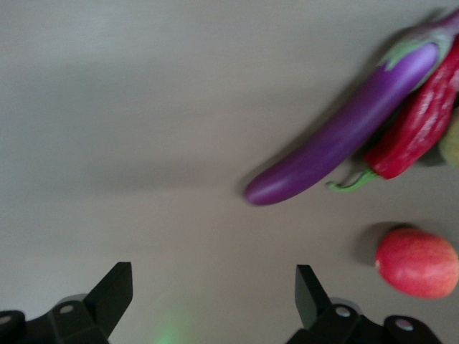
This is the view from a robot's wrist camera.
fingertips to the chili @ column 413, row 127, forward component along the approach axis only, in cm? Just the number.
9.0

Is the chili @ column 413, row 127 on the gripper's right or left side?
right

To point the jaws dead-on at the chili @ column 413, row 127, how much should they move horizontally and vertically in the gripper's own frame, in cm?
right 17.2, up 9.7

